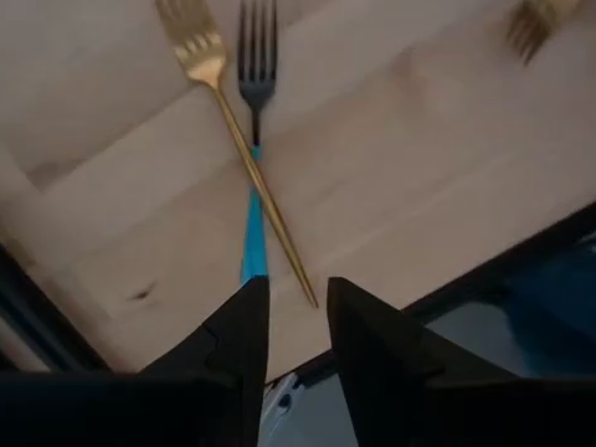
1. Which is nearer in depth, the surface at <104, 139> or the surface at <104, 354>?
The surface at <104, 139>
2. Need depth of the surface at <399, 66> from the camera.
25 centimeters
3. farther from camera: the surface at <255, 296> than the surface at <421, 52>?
No
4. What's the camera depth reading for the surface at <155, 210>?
26 centimeters
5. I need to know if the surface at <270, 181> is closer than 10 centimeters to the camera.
No
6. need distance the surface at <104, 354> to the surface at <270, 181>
18 centimeters
